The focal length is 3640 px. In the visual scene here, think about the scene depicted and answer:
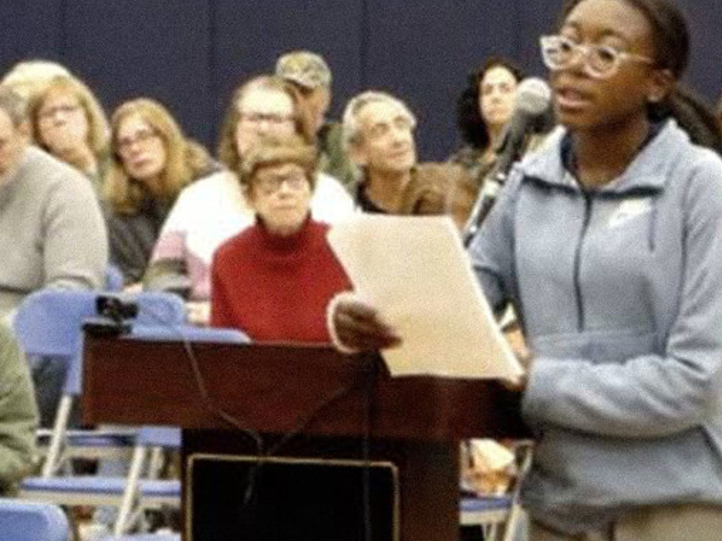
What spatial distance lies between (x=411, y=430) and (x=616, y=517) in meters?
0.37

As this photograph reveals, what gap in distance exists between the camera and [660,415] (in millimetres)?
5625

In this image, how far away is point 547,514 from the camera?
5.80m

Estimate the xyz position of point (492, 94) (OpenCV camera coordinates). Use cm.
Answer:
(52, -70, 1437)

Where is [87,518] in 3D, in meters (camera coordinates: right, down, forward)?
(-0.84, 0.77, 11.26)

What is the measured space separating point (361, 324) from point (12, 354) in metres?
3.52

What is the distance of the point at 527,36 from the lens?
1843 centimetres

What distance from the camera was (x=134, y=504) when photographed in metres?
9.29

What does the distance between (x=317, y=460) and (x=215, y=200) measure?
5.86 meters

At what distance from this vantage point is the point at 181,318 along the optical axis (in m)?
9.86

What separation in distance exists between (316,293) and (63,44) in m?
8.99

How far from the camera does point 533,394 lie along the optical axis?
5590mm

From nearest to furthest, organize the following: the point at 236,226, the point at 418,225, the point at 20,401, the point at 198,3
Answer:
the point at 418,225 → the point at 20,401 → the point at 236,226 → the point at 198,3

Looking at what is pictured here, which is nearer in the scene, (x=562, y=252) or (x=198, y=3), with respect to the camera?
(x=562, y=252)

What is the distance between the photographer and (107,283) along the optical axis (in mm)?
11550

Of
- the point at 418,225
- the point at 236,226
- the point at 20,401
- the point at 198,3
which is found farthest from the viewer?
the point at 198,3

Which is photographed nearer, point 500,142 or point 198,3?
point 500,142

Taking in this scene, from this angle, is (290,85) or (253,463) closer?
(253,463)

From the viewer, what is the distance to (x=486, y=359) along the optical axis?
551 cm

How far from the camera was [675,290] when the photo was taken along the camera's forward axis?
5.69 metres

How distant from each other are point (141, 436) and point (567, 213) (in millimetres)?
3818

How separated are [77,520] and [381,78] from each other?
26.4 feet

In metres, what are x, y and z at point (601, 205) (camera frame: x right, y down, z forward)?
(0.38, -0.10, 5.74)
